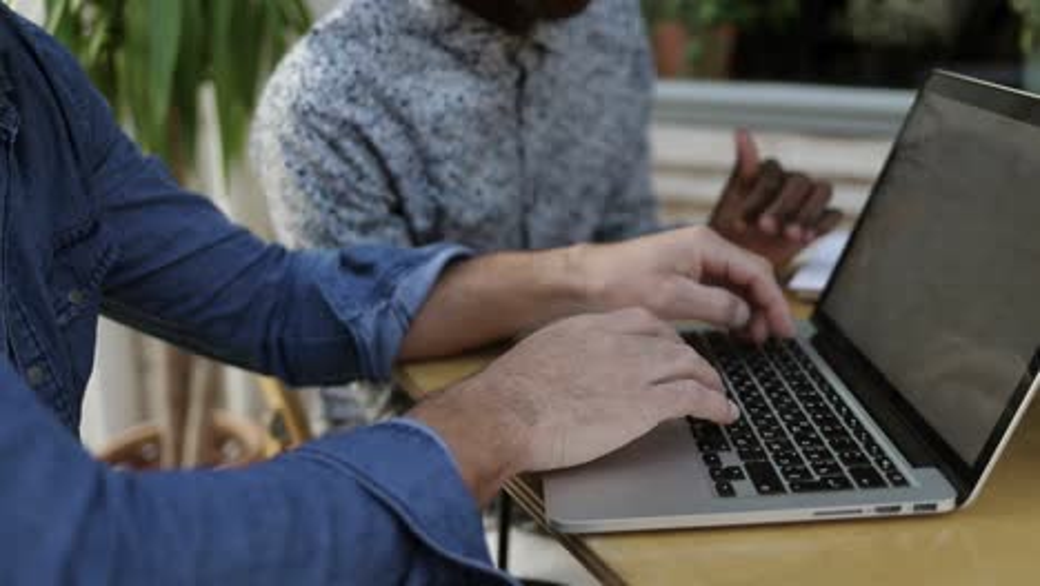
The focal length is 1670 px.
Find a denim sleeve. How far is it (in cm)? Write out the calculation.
Location: (245, 276)
Edge pixels: (90, 187), (401, 342)
Span in the image = sqrt((401 - 90)^2 + (342 - 187)^2) = 347 px
Physical span ≈ 24.8 cm
Depth = focal length * physical span / span in the image = 1670 * 24.8 / 347 = 119.4 cm
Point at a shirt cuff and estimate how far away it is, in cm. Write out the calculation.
Location: (385, 298)
Edge pixels: (358, 365), (423, 247)
Span in the image = sqrt((423 - 358)^2 + (365 - 247)^2) = 135 px
Physical span ≈ 9.6 cm
Depth = focal length * physical span / span in the image = 1670 * 9.6 / 135 = 118.8 cm
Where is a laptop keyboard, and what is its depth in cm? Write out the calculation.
Location: (785, 427)
Edge pixels: (685, 336), (905, 485)
Span in the image = sqrt((905 - 685)^2 + (485 - 336)^2) = 266 px
Physical span ≈ 16.0 cm
Depth = focal length * physical span / span in the image = 1670 * 16.0 / 266 = 100.5 cm
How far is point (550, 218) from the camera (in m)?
1.517
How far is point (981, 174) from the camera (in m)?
1.059
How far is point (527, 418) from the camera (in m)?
0.951
